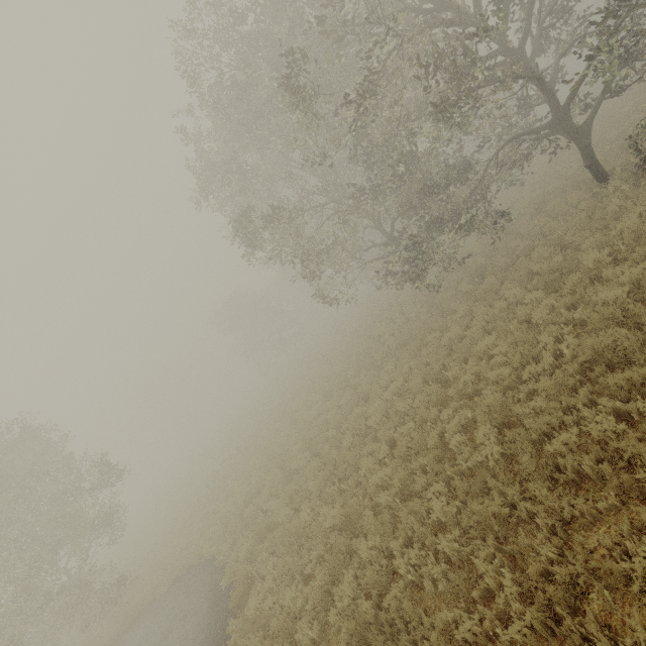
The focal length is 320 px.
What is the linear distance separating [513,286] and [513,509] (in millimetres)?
8362

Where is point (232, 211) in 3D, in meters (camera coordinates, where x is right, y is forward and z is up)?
(-5.34, 19.08, 6.59)

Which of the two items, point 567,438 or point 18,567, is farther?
point 18,567

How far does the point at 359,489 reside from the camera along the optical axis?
9.30m

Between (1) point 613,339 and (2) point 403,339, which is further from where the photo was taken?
(2) point 403,339

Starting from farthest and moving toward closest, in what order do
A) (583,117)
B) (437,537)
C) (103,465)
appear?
(583,117) → (103,465) → (437,537)

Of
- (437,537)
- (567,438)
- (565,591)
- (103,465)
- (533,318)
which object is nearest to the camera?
(565,591)

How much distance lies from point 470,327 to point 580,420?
6.97 m

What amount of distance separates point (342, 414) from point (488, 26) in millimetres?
13912

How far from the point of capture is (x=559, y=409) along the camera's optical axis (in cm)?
618

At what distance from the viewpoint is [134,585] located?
17.0 m

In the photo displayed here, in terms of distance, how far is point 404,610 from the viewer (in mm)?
5281

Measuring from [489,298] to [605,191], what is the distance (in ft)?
17.5

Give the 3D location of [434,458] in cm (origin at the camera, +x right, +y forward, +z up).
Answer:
(269, 779, -327)

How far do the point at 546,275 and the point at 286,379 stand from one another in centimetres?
2776

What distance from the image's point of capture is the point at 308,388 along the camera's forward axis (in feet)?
75.9

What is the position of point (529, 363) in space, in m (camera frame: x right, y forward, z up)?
(5.24, 8.20, -1.04)

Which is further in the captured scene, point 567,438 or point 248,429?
point 248,429

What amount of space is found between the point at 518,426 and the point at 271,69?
1679 cm
